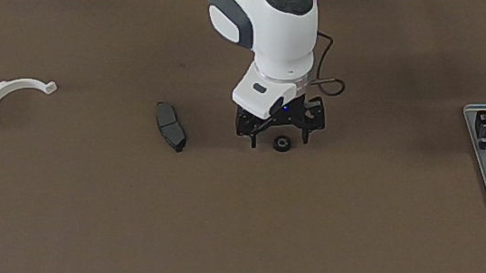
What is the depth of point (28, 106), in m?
1.056
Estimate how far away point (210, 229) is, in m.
0.920
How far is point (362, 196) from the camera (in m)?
0.959
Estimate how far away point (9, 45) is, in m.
1.145
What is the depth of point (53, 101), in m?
1.066
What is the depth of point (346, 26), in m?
1.206
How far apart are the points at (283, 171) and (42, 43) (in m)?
0.571
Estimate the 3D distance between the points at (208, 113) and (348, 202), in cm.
31.0
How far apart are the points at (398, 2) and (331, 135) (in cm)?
39.5
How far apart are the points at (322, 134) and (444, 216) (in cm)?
25.5
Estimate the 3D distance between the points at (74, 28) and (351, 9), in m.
0.602
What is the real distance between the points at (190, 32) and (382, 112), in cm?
43.4
